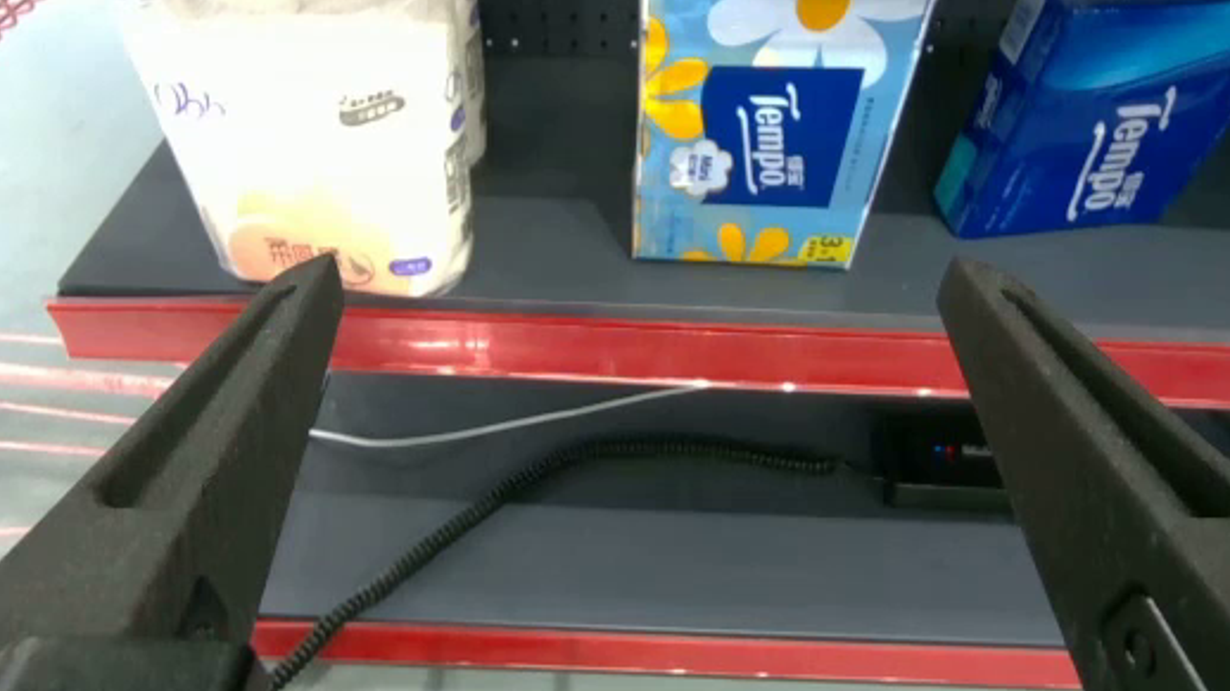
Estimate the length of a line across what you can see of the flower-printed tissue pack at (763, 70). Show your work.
Real span ~ 13.1 cm
Opposite edges: (641, 67), (909, 75)
Span in the image = sqrt((909 - 641)**2 + (75 - 67)**2) = 268 px
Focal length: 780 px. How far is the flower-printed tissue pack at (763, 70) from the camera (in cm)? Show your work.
Depth = focal length * real span / span in the image = 780 * 13.1 / 268 = 38.1 cm
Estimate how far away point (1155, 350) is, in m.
0.45
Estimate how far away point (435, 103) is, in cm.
39.3
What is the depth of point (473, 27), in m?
0.49
